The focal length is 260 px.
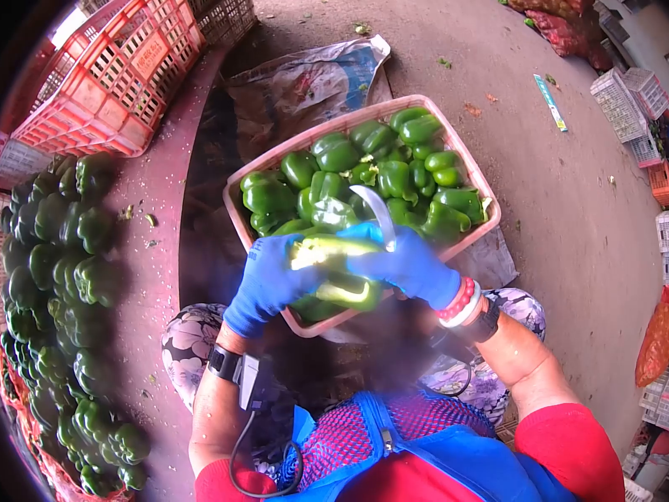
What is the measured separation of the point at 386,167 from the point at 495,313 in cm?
34.2

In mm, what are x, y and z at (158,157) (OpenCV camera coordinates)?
(-359, -191, 404)

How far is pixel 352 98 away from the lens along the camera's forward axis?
2.583ft

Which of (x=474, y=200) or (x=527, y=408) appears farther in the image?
(x=474, y=200)

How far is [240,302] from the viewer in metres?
0.284

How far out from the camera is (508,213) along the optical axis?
2.576 feet

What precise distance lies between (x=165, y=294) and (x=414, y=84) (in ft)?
3.393

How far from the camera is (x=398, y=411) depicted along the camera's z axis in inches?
9.36

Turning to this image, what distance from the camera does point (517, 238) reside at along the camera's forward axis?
2.570 feet

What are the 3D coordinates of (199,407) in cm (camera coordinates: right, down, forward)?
(-17.2, 18.5, 24.1)

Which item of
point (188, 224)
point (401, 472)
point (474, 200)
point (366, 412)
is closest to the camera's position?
point (401, 472)

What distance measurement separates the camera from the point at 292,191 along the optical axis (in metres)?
0.496

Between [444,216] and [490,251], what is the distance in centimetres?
46.1

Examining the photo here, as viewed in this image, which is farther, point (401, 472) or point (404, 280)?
point (404, 280)

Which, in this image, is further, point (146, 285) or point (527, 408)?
point (146, 285)

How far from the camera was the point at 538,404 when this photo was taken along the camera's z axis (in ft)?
0.588

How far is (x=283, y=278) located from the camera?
0.894ft

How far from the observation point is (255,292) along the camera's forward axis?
0.278m

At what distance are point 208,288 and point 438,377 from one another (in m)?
0.617

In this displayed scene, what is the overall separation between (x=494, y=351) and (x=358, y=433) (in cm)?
20.0

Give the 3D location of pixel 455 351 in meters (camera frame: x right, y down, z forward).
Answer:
(0.159, 0.133, 0.298)

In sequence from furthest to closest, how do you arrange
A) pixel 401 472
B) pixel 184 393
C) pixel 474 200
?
pixel 474 200 → pixel 184 393 → pixel 401 472

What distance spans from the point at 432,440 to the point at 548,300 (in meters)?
0.983
